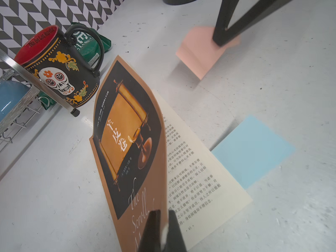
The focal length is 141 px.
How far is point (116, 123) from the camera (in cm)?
19.4
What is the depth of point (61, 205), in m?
0.236
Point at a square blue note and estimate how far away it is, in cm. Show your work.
Position in the image: (251, 150)
Endpoints: (226, 168), (270, 129)
Size in pixels = sqrt((270 - 226)^2 + (168 - 129)^2) = 59 px
True size: about 6.8 cm
Distance = focal length * true size / size in pixels = 141 * 6.8 / 59 = 16.3 cm
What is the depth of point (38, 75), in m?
0.254
